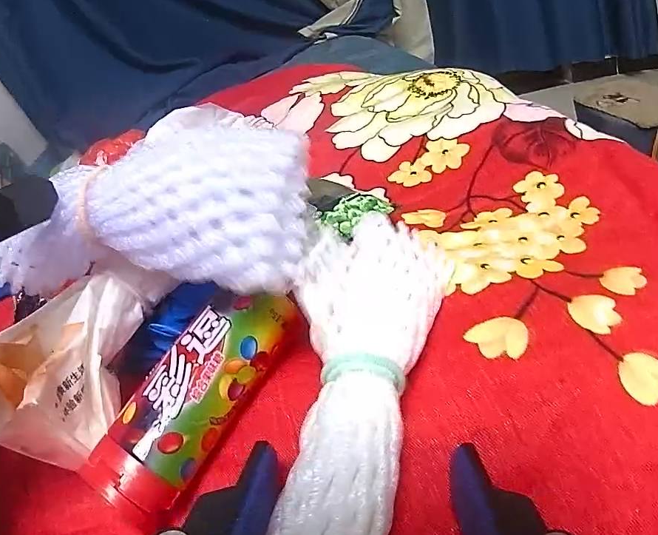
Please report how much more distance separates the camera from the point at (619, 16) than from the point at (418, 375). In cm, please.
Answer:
134.1
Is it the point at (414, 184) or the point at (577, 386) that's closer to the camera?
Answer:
point at (577, 386)
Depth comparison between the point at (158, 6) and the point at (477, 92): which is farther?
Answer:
point at (158, 6)
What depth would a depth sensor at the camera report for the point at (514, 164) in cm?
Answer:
21.1
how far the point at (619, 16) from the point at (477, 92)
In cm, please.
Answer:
194.5
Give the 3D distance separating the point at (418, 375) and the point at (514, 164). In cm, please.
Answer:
13.3
